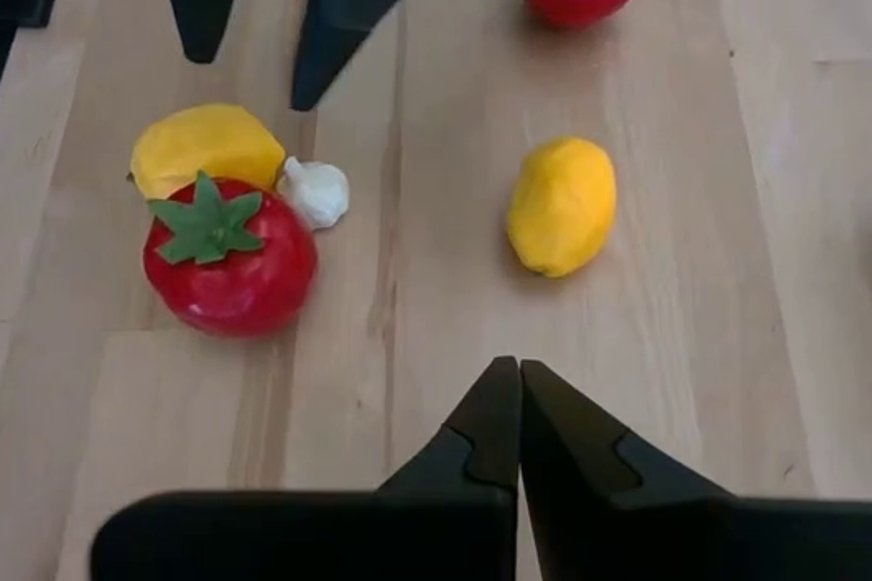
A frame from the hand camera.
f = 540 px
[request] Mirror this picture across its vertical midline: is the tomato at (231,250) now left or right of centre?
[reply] right
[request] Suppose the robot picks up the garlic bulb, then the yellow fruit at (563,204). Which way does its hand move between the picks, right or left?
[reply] right
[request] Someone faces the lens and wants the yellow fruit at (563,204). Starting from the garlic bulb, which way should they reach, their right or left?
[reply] left
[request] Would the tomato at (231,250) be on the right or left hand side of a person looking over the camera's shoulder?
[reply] left
